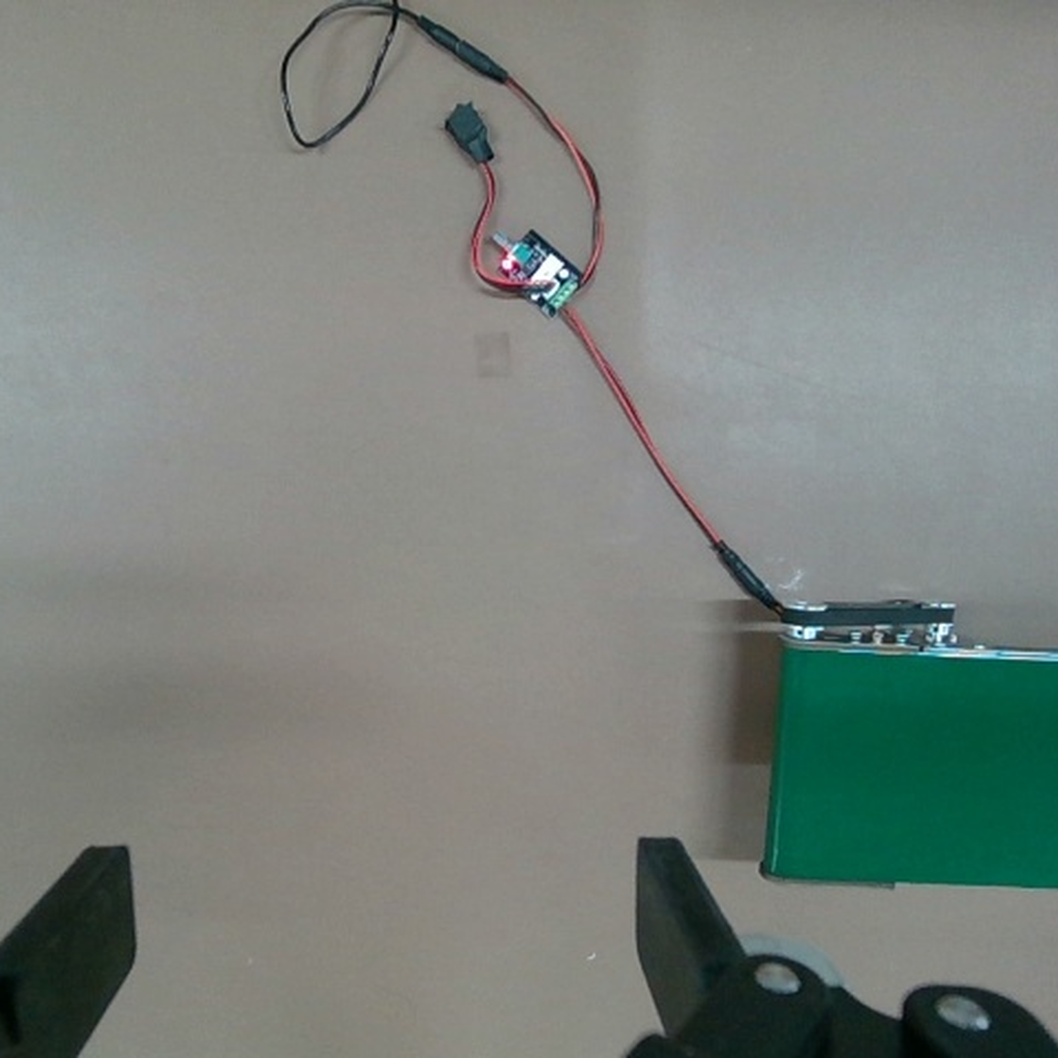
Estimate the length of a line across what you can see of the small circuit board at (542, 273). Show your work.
True span ≈ 5.9 cm
Edge pixels: (505, 236), (567, 298)
Apparent span = √((567 − 505)² + (298 − 236)²) = 88 px
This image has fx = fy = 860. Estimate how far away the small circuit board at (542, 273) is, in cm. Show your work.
Depth = focal length × true span ÷ apparent span = 860 × 5.9 ÷ 88 = 57.7 cm
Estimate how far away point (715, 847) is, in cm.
61.2
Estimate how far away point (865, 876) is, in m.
0.538
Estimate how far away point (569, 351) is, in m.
0.576
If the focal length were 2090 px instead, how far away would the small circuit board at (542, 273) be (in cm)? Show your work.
Depth = focal length × true span ÷ apparent span = 2090 × 5.9 ÷ 88 = 140.1 cm
